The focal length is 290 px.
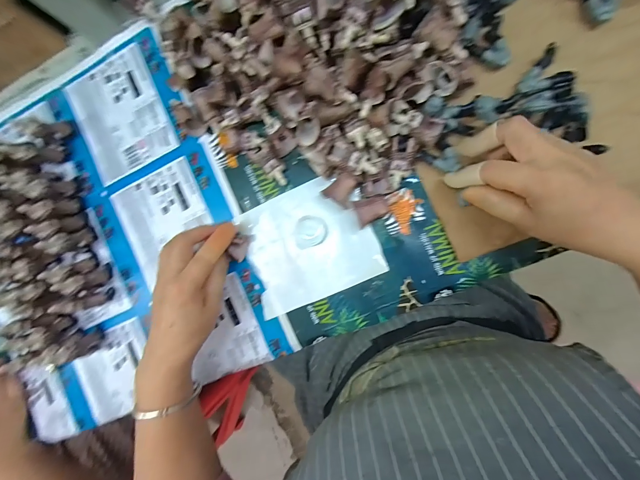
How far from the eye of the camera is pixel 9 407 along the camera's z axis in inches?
14.46

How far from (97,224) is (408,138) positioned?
0.379 meters

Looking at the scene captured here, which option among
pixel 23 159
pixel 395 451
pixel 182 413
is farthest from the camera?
pixel 23 159

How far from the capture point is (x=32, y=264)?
0.335 meters

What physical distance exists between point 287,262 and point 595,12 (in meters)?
0.368

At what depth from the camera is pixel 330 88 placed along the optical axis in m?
0.254

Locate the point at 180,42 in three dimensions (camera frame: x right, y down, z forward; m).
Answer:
(-0.149, -0.211, 0.306)

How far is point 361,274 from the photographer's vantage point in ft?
1.004

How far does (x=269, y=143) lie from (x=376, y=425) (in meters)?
0.269

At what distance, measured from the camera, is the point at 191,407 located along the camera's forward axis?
28.6 cm

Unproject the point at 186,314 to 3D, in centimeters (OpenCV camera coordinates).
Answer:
(-12.5, 7.0, 26.8)

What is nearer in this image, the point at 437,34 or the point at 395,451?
the point at 395,451

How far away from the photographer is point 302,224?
307mm

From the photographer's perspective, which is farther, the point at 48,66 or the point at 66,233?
the point at 48,66

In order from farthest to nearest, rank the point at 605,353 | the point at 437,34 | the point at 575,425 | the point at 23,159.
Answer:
the point at 605,353, the point at 23,159, the point at 437,34, the point at 575,425

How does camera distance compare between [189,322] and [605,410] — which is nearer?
[605,410]

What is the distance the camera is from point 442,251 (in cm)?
29.3

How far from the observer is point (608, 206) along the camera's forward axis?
0.204 meters

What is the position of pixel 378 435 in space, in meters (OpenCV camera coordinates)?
(0.039, 0.131, 0.192)

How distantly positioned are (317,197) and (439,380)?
196mm

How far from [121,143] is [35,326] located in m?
0.240

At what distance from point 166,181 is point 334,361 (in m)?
0.306

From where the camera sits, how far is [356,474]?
18.0 centimetres
